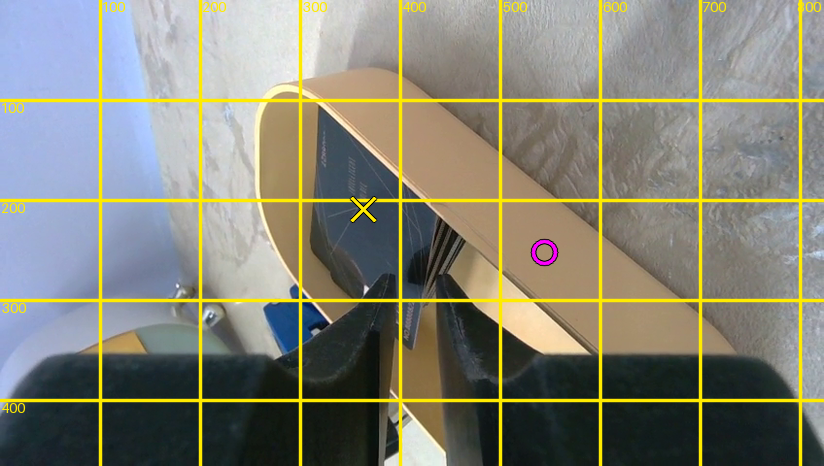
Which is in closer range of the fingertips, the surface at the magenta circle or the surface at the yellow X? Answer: The surface at the yellow X.
